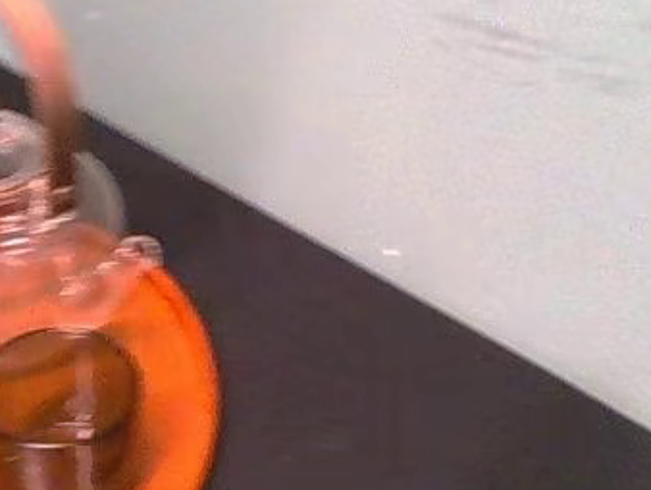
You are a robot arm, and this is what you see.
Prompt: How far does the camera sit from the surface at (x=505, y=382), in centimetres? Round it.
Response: 43 cm.

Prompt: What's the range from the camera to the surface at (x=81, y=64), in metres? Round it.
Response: 0.62 m.

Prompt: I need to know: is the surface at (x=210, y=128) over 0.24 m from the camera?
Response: Yes.

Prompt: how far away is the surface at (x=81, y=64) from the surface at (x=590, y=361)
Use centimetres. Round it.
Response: 44 cm.

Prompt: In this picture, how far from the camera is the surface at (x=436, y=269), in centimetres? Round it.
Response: 47 cm.

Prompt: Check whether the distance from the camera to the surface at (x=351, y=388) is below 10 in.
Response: No.

